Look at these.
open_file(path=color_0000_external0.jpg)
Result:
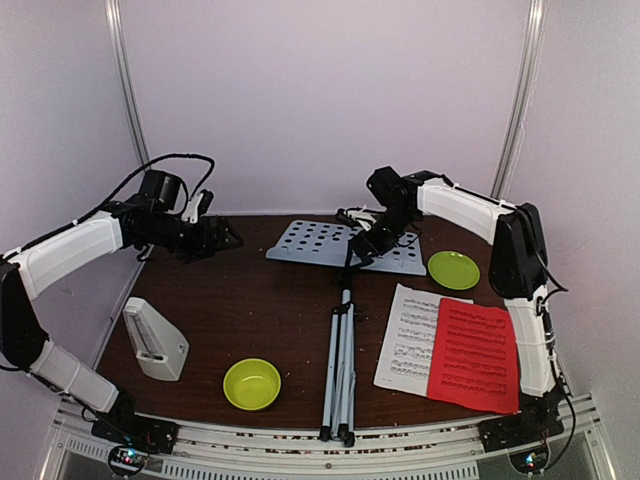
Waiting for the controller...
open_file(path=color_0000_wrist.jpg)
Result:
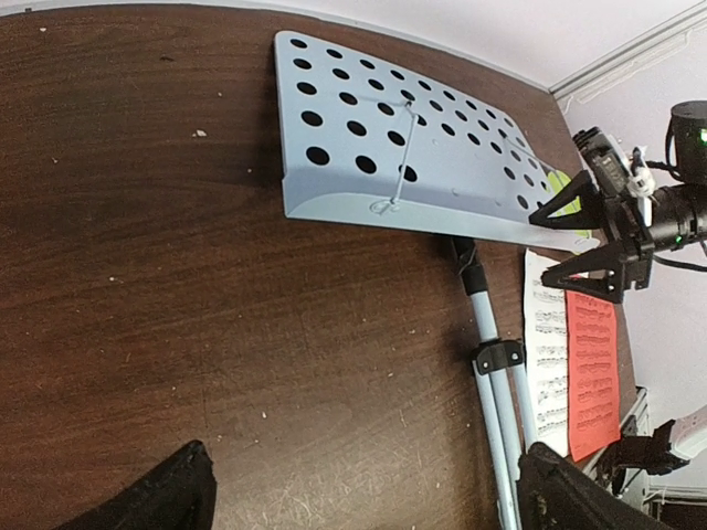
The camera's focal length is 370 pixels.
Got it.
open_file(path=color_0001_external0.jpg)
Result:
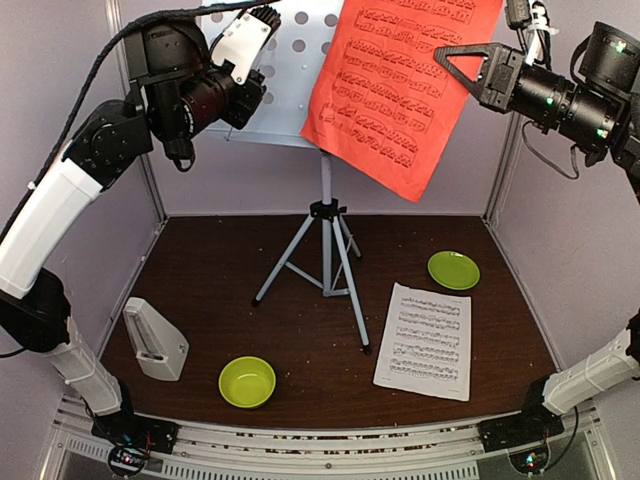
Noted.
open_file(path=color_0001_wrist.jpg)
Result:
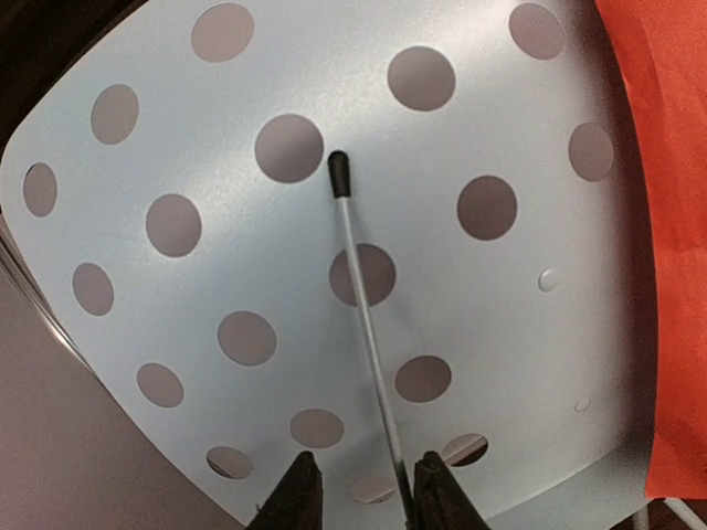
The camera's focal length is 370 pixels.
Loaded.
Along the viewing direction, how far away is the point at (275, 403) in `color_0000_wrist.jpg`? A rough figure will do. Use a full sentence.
Measured from the camera, the point at (275, 403) in `color_0000_wrist.jpg` is 27 cm away.
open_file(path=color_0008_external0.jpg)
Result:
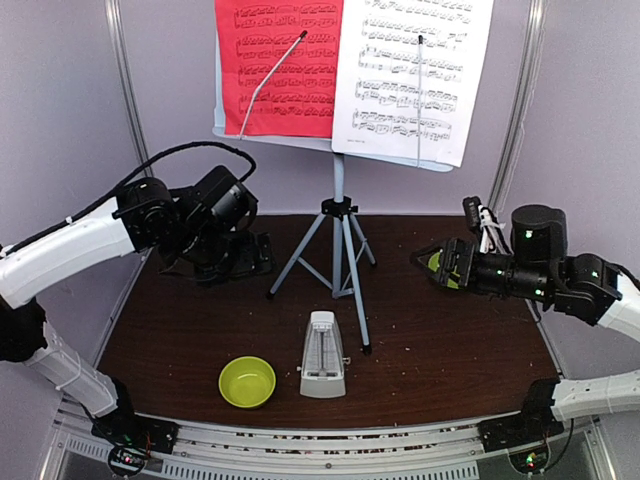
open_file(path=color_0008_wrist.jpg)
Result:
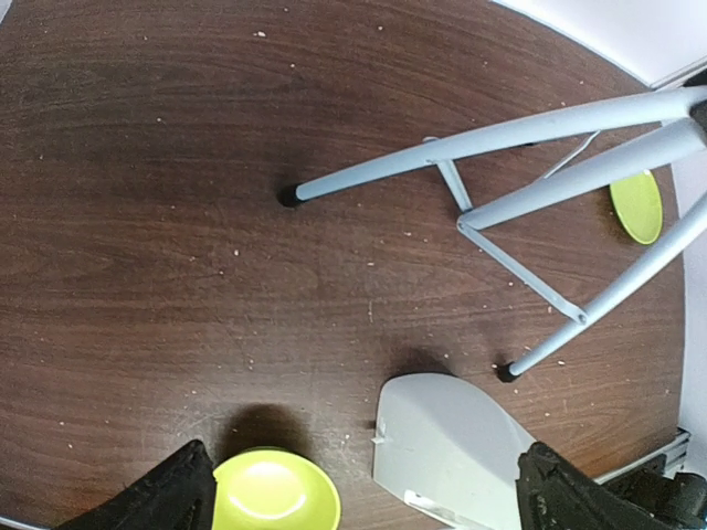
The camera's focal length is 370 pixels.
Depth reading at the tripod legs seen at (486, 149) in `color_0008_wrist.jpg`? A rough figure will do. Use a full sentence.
The tripod legs seen at (486, 149) in `color_0008_wrist.jpg` lies at roughly 18 cm from the camera.
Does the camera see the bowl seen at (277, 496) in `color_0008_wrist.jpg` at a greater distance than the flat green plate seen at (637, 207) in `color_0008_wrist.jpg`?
no
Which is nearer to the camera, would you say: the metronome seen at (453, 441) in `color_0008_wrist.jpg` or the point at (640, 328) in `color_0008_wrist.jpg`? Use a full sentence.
Comparing the metronome seen at (453, 441) in `color_0008_wrist.jpg` with the point at (640, 328) in `color_0008_wrist.jpg`, the nearer to the camera is the metronome seen at (453, 441) in `color_0008_wrist.jpg`.
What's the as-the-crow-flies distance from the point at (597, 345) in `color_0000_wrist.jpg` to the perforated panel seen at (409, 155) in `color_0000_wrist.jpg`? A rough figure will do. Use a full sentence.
The distance of the point at (597, 345) in `color_0000_wrist.jpg` from the perforated panel seen at (409, 155) in `color_0000_wrist.jpg` is about 49 cm.
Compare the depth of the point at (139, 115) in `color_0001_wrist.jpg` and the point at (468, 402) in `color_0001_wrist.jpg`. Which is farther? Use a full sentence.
Measured from the camera, the farther of the point at (139, 115) in `color_0001_wrist.jpg` and the point at (468, 402) in `color_0001_wrist.jpg` is the point at (468, 402) in `color_0001_wrist.jpg`.
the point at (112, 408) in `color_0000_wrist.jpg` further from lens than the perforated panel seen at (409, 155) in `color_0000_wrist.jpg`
no
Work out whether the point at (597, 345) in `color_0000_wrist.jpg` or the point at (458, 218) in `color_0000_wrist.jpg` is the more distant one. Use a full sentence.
Ranking the point at (597, 345) in `color_0000_wrist.jpg` and the point at (458, 218) in `color_0000_wrist.jpg` by depth, the farther comes out as the point at (597, 345) in `color_0000_wrist.jpg`.
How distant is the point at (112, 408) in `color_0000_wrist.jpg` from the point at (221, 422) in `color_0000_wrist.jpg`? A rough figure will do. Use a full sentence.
The distance separating the point at (221, 422) in `color_0000_wrist.jpg` and the point at (112, 408) in `color_0000_wrist.jpg` is roughly 8 cm.
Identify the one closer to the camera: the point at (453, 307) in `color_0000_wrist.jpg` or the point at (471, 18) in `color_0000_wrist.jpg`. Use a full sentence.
Depth-wise, of the point at (453, 307) in `color_0000_wrist.jpg` and the point at (471, 18) in `color_0000_wrist.jpg`, the nearer is the point at (453, 307) in `color_0000_wrist.jpg`.
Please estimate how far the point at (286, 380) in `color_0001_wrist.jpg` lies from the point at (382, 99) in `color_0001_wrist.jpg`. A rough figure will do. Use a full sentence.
The distance from the point at (286, 380) in `color_0001_wrist.jpg` to the point at (382, 99) in `color_0001_wrist.jpg` is 9 cm.
